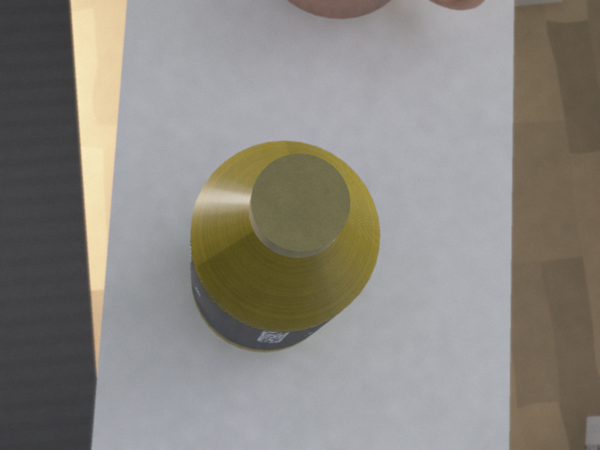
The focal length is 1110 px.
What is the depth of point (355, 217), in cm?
36.9
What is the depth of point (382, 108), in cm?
52.7
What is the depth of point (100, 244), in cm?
118.0
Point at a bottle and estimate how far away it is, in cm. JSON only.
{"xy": [280, 244], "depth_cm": 33.1}
